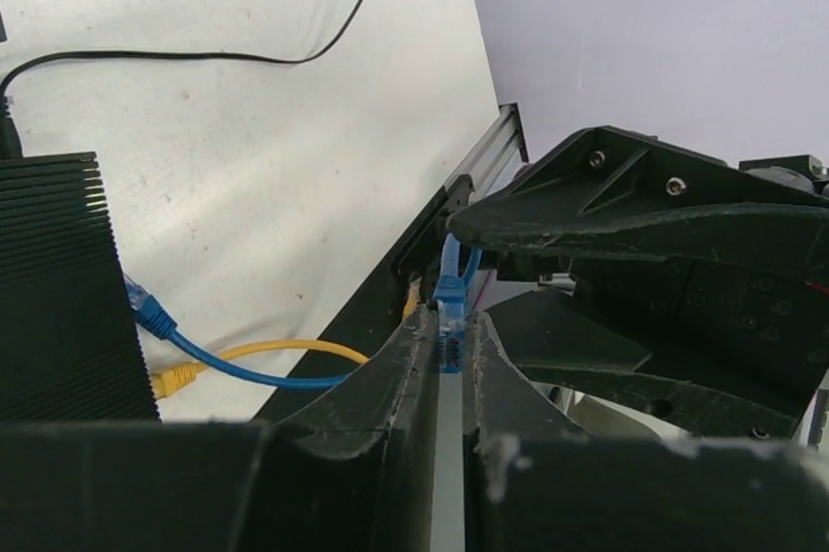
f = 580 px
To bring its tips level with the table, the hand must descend 21.9cm.
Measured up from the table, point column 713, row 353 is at 27.9cm.
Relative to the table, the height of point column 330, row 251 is 0.0cm.
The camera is 28.5cm above the table.
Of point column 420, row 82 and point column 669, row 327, point column 420, row 82 is lower.
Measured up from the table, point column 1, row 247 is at 2.7cm.
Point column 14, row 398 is 2.6cm above the table.
